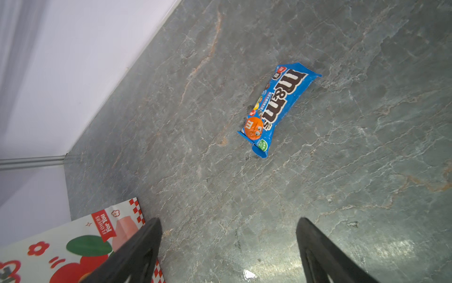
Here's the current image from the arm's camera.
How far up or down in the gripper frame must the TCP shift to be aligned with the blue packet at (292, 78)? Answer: up by 5.9 cm
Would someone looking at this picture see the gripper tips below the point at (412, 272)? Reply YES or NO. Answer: NO
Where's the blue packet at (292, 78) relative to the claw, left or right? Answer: right
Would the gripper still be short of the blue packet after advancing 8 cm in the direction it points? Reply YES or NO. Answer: YES
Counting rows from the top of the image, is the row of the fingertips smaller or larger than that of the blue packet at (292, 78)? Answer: larger
